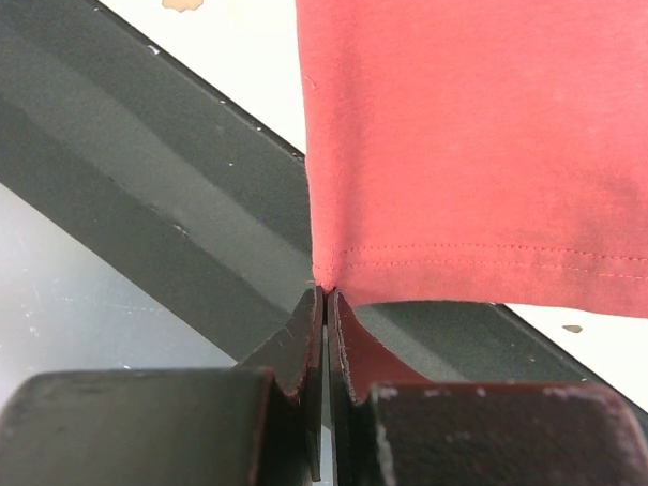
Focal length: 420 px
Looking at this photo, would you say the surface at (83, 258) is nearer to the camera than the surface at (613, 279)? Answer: no
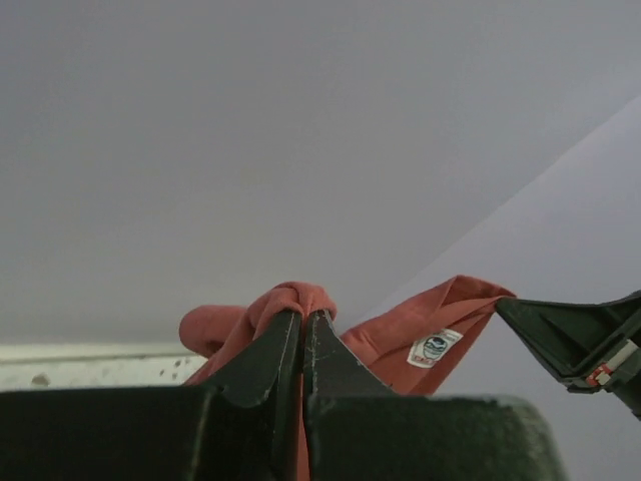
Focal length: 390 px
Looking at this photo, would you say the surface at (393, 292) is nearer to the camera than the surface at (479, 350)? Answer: no
